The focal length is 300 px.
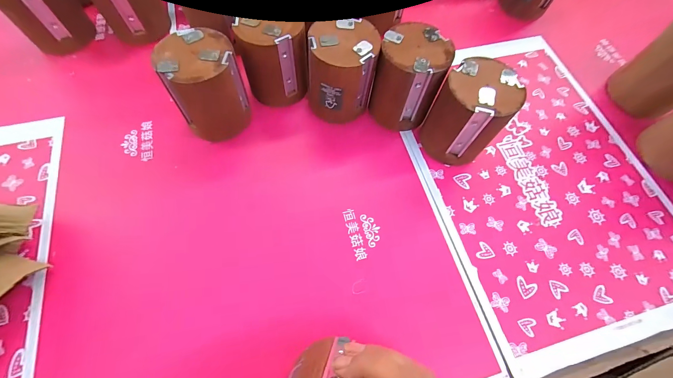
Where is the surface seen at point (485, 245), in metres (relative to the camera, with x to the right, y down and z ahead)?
(0.166, 0.063, 0.333)

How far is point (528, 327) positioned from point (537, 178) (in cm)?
17.6

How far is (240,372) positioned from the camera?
35.4 cm

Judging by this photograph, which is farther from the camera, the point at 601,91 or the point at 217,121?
the point at 601,91

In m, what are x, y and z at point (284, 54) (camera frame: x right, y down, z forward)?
(-0.059, -0.151, 0.338)

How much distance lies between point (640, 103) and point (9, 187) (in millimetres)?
782

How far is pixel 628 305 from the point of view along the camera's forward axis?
31.1 cm

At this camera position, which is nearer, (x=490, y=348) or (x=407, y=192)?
(x=490, y=348)

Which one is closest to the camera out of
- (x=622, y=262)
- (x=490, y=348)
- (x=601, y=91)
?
(x=490, y=348)

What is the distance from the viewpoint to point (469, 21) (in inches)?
19.86

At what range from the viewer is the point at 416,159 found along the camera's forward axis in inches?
14.86

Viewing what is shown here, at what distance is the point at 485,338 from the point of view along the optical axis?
297 mm

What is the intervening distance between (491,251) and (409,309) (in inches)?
4.31

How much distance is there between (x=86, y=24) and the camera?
419 millimetres

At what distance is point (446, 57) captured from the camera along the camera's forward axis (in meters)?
0.314

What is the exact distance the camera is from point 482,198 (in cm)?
35.9

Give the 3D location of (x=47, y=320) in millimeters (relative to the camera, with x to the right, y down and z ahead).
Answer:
(-276, 126, 286)

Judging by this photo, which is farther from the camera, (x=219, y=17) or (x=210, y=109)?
(x=219, y=17)

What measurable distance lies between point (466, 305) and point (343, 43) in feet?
0.995

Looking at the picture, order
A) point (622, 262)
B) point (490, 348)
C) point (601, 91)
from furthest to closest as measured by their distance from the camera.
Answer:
point (601, 91), point (622, 262), point (490, 348)

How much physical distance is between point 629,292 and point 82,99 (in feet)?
2.262

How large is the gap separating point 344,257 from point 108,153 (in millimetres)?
310

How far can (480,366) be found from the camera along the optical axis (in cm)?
29.0
